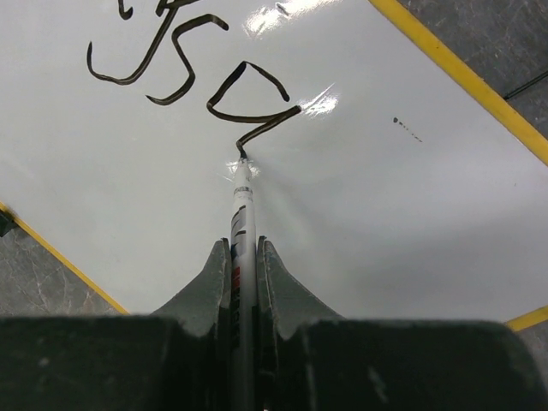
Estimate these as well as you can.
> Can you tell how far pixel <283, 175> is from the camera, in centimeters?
It's 17.7 cm away.
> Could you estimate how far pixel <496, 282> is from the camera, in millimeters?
It's about 167 mm away.
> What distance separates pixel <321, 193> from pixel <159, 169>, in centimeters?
Close to 9.1 cm.
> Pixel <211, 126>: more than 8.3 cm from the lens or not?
yep
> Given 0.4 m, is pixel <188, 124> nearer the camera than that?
yep
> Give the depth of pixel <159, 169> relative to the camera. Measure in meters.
0.203 m from the camera.
